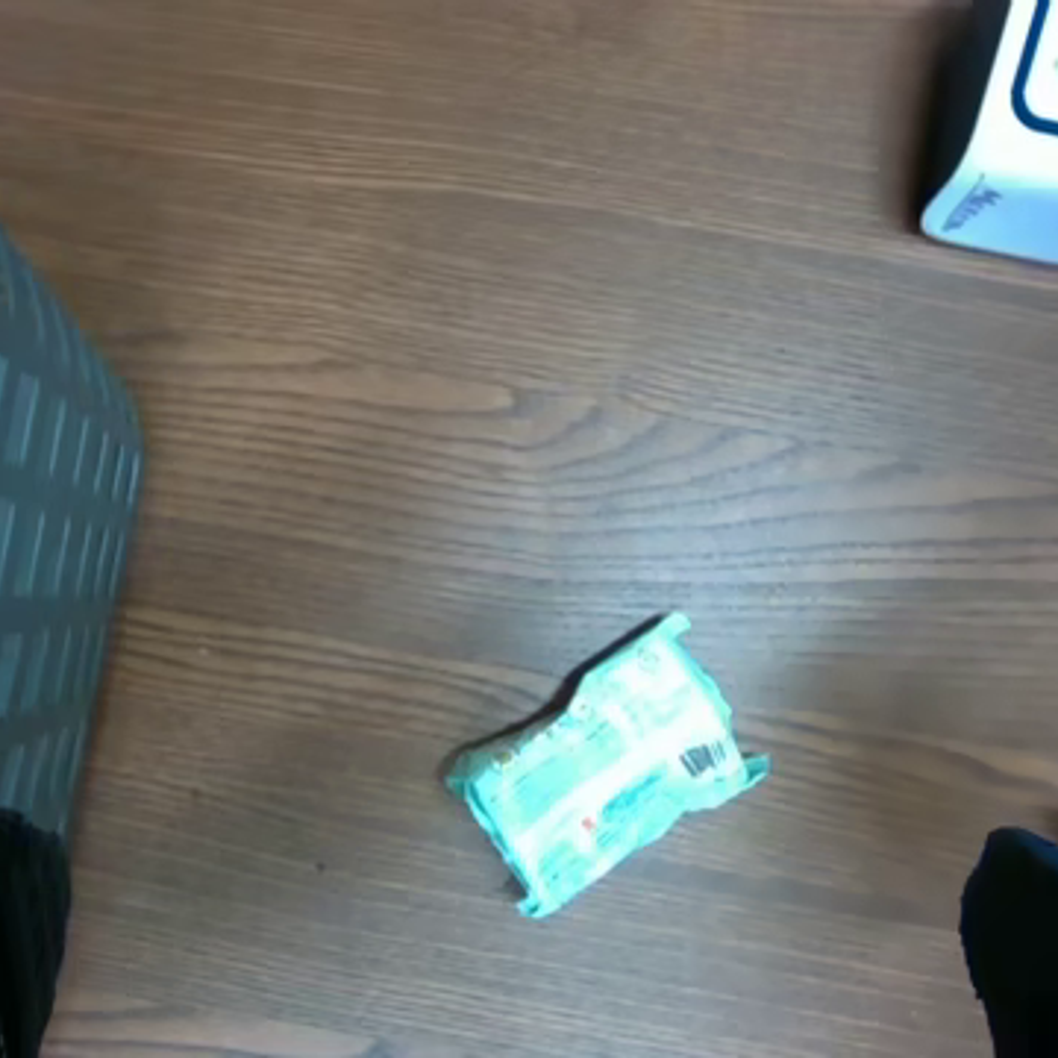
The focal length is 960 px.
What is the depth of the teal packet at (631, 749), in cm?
39.0
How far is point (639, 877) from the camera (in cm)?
40.9
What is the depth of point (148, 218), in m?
0.428
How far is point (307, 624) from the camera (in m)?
0.413
